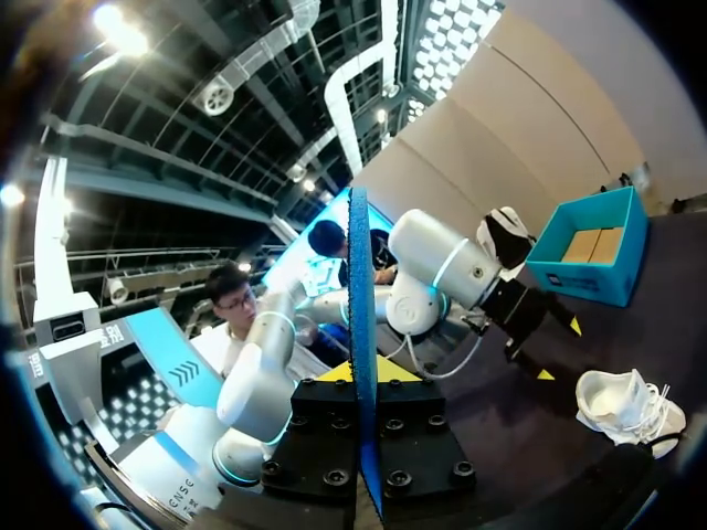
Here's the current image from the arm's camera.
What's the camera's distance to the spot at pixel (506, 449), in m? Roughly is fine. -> 0.34
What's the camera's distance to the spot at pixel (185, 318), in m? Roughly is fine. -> 6.57
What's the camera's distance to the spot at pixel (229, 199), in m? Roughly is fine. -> 6.28
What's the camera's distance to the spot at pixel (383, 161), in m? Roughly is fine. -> 1.92
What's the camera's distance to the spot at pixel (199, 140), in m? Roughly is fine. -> 3.98
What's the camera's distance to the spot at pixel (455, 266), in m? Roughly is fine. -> 0.33
